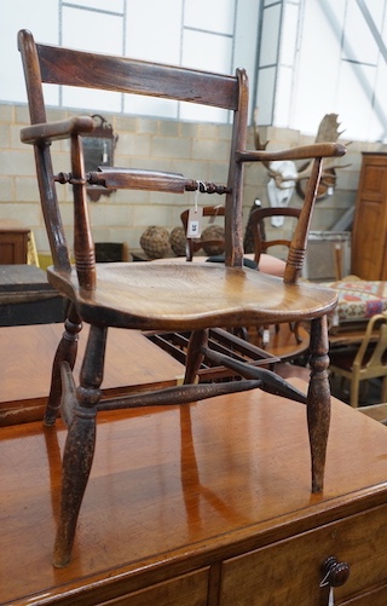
the chair leg at pixel (80,445) depth estimate:
1.37 m.
the chair top rail at pixel (136,78) depth estimate:
1.74 m.
the windsor elbow chair at pixel (160,281) depth estimate:
1.65 m.
the chair back rest at pixel (132,84) depth estimate:
1.74 m.
the point at (377,495) depth estimate:
1.66 m.
the chair seat at pixel (186,300) depth estimate:
1.48 m.
3D dist the chair leg at pixel (80,445) to the chair back rest at pixel (132,84):
0.76 m.
